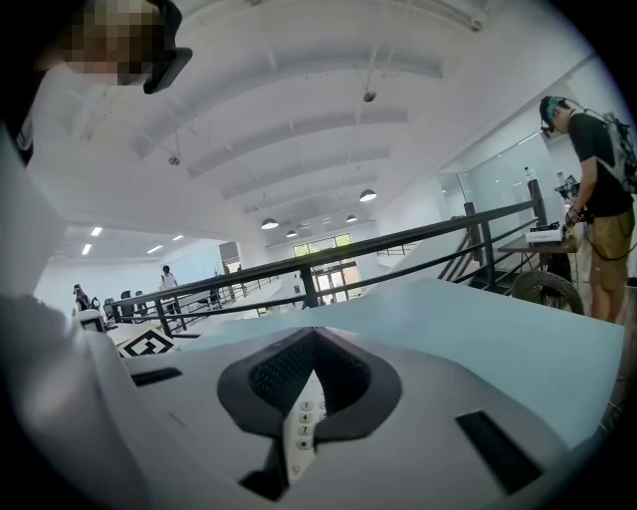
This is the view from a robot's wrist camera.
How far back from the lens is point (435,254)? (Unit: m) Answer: 2.29
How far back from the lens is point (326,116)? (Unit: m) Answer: 2.54
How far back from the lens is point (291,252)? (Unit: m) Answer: 7.34
